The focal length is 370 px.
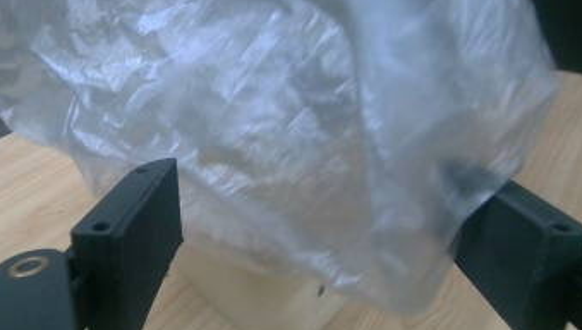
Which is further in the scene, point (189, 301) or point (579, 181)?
point (579, 181)

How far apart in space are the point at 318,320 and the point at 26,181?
320 mm

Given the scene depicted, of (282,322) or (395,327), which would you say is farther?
(395,327)

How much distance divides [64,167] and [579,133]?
50.5 centimetres

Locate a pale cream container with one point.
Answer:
(265,303)

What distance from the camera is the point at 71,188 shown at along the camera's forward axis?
344 mm

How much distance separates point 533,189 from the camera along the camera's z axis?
31.1 cm

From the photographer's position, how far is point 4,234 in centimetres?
30.2

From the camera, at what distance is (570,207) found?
0.297 meters

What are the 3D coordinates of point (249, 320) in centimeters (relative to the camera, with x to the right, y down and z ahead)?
(-2.3, 8.7, 20.9)

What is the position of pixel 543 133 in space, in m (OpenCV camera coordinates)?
(0.241, -0.031, 0.368)

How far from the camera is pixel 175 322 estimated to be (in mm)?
238

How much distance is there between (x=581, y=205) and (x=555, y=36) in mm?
265

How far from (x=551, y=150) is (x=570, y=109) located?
8.4 cm

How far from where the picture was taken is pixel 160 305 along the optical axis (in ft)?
0.811

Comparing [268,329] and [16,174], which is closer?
[268,329]

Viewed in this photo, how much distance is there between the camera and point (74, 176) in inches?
14.05

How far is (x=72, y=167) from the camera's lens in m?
0.366
